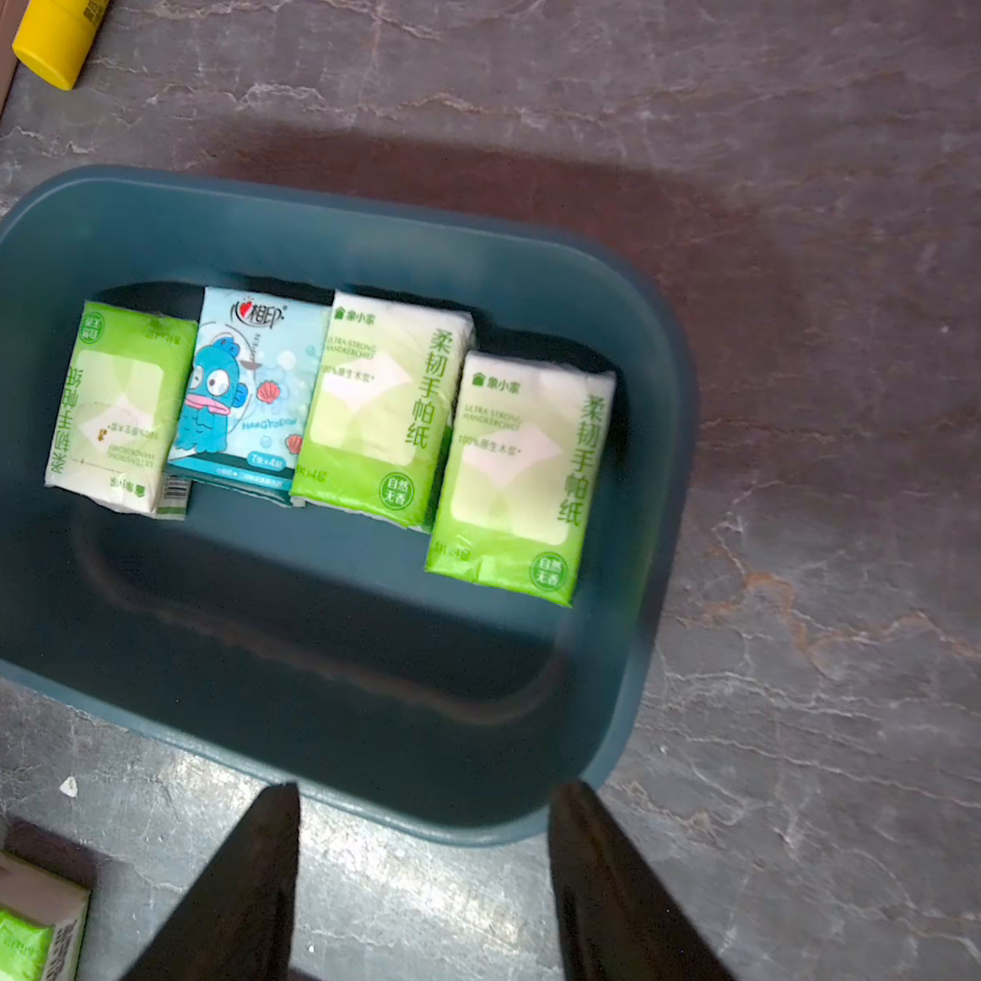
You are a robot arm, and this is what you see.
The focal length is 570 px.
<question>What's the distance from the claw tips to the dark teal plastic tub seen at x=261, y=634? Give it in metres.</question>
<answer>Approximately 0.156m.</answer>
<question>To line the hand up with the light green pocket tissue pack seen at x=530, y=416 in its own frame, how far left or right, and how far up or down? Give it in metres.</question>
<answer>Shift 0.037m to the right and 0.024m up.</answer>
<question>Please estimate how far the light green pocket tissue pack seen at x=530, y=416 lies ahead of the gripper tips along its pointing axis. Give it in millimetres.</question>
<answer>121mm from the fingertips.</answer>
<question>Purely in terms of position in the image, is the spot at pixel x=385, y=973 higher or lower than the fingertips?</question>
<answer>The spot at pixel x=385, y=973 is lower in the image.</answer>
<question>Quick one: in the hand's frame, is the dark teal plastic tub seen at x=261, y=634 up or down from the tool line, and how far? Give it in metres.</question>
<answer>Go 0.066m down.</answer>
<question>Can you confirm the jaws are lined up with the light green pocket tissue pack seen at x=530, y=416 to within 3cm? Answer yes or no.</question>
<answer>No.</answer>
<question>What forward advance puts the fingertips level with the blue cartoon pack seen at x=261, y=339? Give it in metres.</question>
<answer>Estimated 0.154m.</answer>
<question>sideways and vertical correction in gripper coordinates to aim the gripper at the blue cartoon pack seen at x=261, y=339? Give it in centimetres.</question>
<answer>It's 6.0cm to the left and 4.1cm up.</answer>
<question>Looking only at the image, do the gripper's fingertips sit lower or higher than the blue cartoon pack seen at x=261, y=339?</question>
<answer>The gripper's fingertips are lower in the image.</answer>
